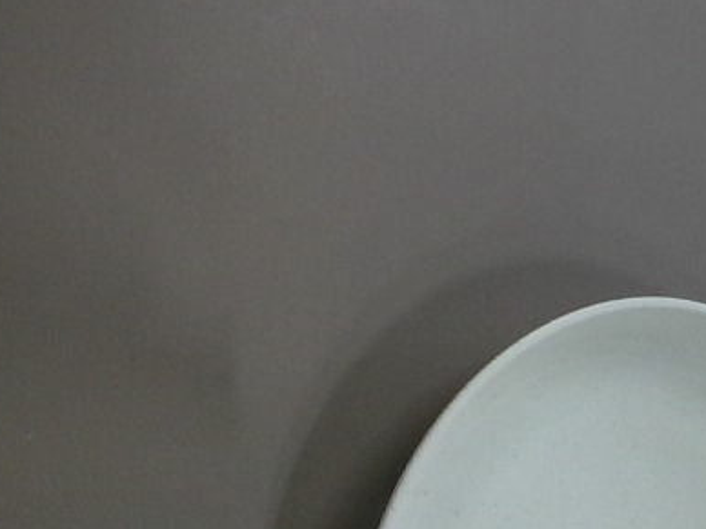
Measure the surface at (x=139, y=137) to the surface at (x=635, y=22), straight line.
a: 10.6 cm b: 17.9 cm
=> b
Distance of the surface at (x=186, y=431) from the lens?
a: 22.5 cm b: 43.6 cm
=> a
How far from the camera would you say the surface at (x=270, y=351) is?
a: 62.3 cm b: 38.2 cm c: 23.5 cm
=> c
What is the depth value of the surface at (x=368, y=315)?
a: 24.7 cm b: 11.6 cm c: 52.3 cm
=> a
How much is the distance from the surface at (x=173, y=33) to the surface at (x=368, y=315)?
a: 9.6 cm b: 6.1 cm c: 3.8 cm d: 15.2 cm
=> a
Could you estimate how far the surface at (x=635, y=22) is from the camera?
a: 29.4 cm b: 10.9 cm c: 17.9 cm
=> a
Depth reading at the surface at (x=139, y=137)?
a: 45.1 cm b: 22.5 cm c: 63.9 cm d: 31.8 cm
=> b
